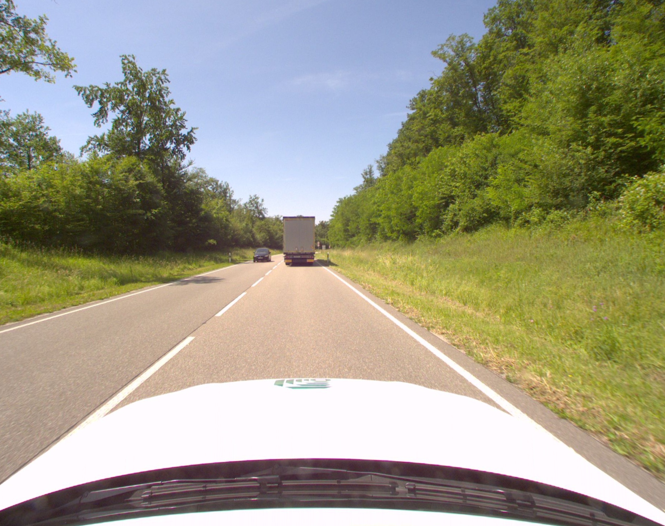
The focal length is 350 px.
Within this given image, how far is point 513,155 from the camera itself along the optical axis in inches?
798

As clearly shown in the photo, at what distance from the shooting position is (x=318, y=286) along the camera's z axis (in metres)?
13.6

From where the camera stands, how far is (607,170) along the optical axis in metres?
14.1

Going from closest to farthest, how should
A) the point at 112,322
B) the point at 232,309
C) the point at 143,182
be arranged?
the point at 112,322, the point at 232,309, the point at 143,182

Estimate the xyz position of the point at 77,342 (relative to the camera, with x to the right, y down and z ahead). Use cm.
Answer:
(-422, 130, 543)

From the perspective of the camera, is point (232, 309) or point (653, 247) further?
point (653, 247)

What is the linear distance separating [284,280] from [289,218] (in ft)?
38.1

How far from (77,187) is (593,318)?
2647 cm

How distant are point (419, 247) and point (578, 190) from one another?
1102 cm

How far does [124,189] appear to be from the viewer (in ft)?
73.4

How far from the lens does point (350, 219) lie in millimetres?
62088

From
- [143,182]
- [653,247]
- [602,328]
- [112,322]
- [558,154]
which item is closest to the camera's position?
[602,328]

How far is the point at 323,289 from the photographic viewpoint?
41.3ft

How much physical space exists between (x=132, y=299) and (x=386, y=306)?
756 centimetres

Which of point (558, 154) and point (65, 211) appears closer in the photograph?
point (558, 154)

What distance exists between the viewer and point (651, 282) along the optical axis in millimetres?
7785

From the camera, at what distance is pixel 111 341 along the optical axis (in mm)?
5488

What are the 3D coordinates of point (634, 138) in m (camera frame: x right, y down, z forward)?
(10.29, -4.27, 12.99)

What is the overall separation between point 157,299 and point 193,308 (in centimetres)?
250

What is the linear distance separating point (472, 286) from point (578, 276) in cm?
261

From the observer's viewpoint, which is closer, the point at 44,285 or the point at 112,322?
the point at 112,322

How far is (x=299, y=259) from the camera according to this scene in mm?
29867

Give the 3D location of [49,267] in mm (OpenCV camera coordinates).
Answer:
(-12456, 203, 14154)
